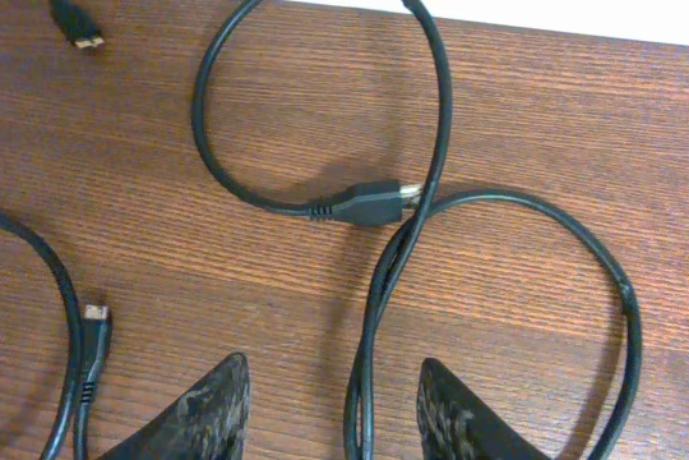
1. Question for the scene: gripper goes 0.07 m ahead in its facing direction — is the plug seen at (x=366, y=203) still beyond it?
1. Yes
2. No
1
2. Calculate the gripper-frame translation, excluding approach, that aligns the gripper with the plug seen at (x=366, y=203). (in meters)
Right: 0.012 m / up: 0.000 m
